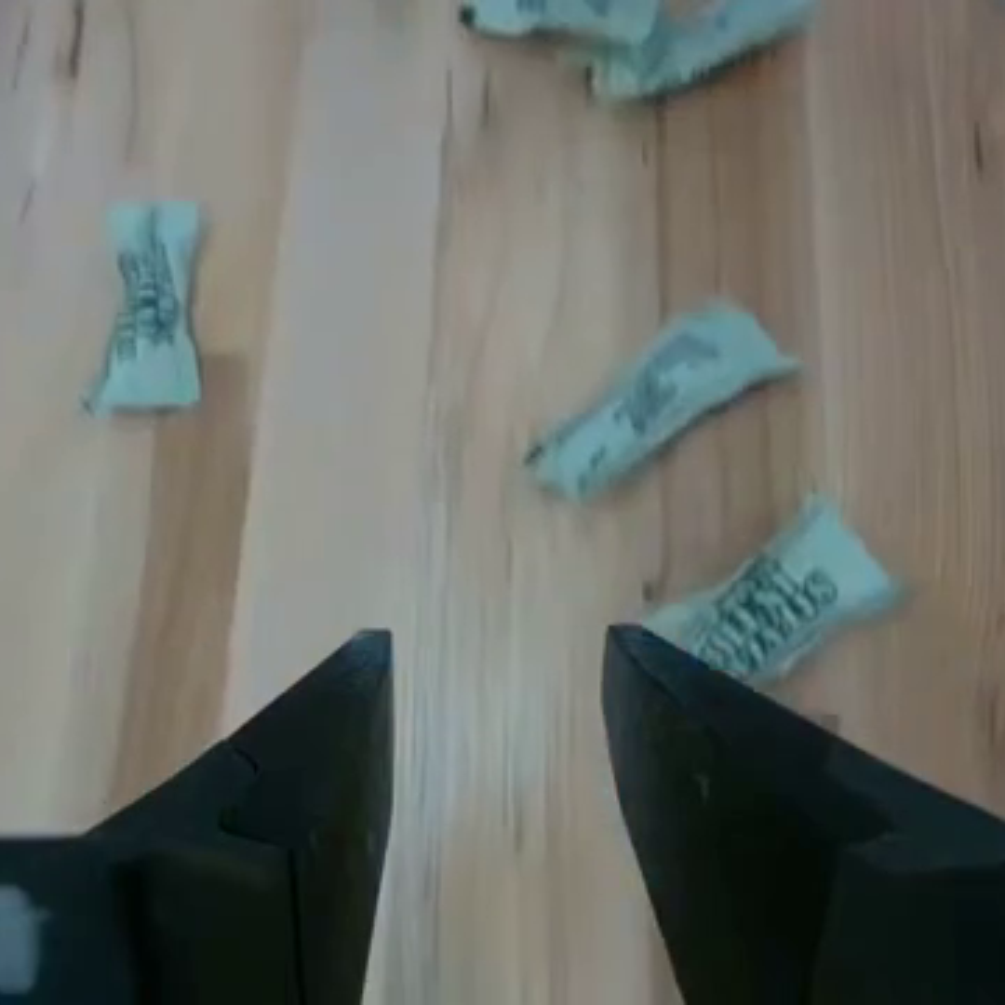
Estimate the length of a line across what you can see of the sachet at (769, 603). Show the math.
Actual size ~ 2.0 cm
Edges: (742, 564), (805, 653)
Apparent size = sqrt((805 - 742)**2 + (653 - 564)**2) = 109 px
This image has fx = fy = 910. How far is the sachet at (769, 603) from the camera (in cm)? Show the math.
Depth = focal length * actual size / apparent size = 910 * 2.0 / 109 = 16.7 cm
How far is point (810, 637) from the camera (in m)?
0.170
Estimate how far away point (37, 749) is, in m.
0.219
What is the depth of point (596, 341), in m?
0.206
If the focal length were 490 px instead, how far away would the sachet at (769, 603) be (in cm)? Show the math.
Depth = focal length * actual size / apparent size = 490 * 2.0 / 109 = 9.0 cm
